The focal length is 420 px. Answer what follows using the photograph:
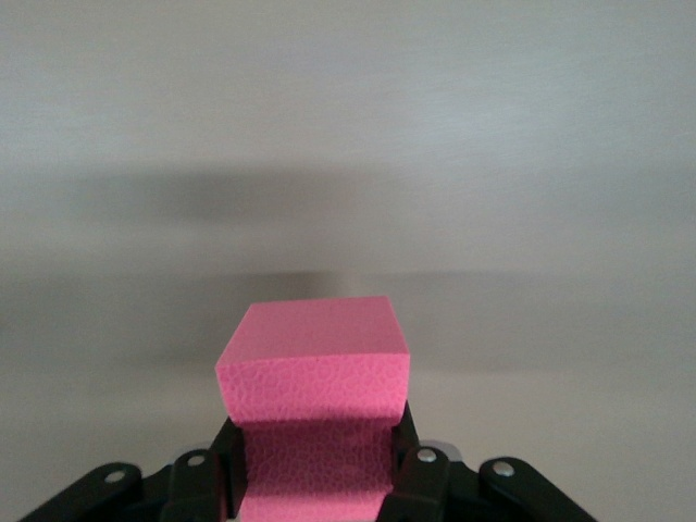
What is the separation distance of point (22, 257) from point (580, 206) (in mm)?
334

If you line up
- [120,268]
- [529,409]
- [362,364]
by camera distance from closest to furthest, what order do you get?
[362,364], [120,268], [529,409]

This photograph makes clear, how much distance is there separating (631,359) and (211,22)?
0.319 meters

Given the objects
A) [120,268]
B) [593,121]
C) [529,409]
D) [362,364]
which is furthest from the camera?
[529,409]

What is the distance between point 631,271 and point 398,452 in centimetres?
20.9

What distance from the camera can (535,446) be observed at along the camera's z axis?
0.930 ft

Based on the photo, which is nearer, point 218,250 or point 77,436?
point 218,250

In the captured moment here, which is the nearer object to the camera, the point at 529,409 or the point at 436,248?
the point at 436,248

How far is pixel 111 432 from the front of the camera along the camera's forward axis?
0.933ft

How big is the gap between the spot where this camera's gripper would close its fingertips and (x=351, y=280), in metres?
0.104

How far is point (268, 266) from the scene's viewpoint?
0.254 meters

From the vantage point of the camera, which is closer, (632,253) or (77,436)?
(632,253)

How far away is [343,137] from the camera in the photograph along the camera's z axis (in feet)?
0.768

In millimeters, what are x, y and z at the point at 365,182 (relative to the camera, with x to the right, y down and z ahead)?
(9, -46, 240)

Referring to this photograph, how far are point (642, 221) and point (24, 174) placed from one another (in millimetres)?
360

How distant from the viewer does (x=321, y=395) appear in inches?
5.03

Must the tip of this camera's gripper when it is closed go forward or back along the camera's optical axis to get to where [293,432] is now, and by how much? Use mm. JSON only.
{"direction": "back", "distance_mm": 33}

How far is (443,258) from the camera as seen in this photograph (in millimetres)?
251

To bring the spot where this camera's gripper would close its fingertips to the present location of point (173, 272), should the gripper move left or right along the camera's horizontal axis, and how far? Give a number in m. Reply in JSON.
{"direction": "left", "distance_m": 0.097}

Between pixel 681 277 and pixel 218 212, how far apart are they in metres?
0.281

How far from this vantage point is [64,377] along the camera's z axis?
0.274 m

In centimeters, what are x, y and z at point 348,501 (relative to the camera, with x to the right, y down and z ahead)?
(-0.1, 7.7, 13.4)

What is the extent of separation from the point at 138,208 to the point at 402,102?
16.3 centimetres

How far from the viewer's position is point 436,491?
97mm

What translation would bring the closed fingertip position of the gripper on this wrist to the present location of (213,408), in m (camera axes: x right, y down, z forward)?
(-0.080, 0.037, 0.115)

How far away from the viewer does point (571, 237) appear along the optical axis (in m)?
0.247

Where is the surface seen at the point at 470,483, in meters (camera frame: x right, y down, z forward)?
(0.031, 0.058, 0.110)
